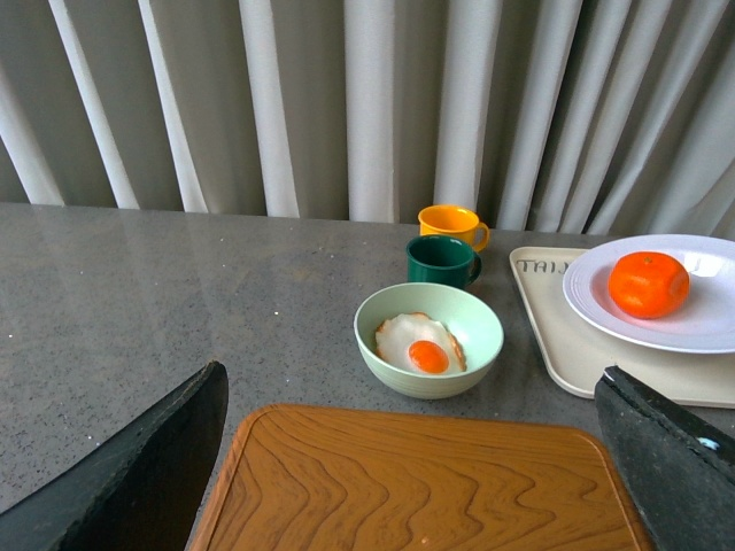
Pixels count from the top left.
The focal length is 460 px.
How far forward until the jaws are level with the wooden board @ (315, 476)? Use centimeters. Roughly is fine.
Answer:
around 13 cm
How far is the wooden board @ (315, 476) displaced sideways from the gripper fingers? Use centimeters. Roughly is fine.
Answer:
4 cm left
Where is the pale green bowl @ (471, 320) left-right relative to the gripper fingers, and how far? Use centimeters. Roughly is fine.
Answer:
9 cm right
How much does the wrist need to advance for the fingertips to be even with the pale green bowl @ (471, 320)? Use centimeters. Roughly is fine.
Answer:
around 28 cm
